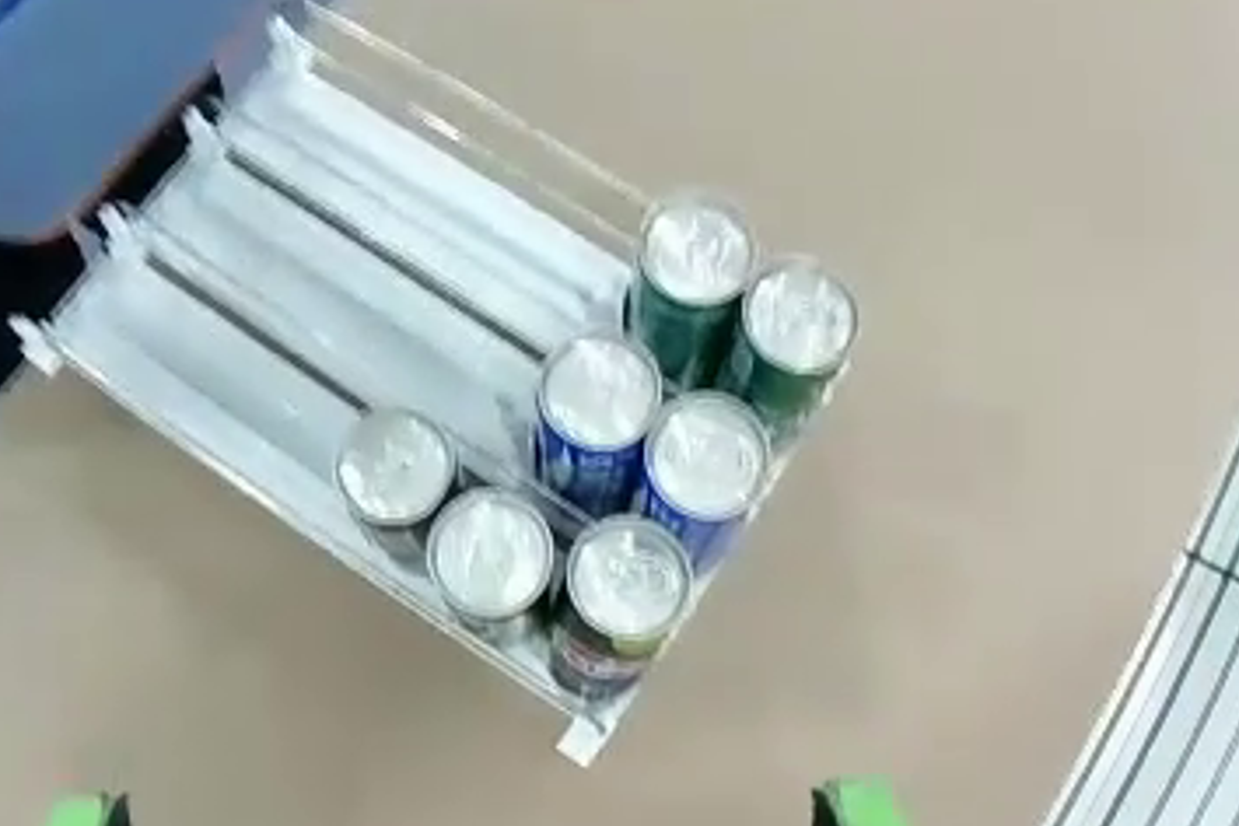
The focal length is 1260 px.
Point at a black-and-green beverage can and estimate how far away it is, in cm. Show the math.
Pixel: (694, 253)
Edges: (639, 276), (736, 305)
Span in the image = √((736 - 639)² + (305 - 276)²) = 101 px
Real span ≈ 4.3 cm
Distance from the camera = focal length · real span / span in the image = 1260 · 4.3 / 101 = 53.6 cm
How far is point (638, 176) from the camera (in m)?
0.701
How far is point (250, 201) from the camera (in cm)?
70.3
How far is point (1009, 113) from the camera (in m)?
0.708
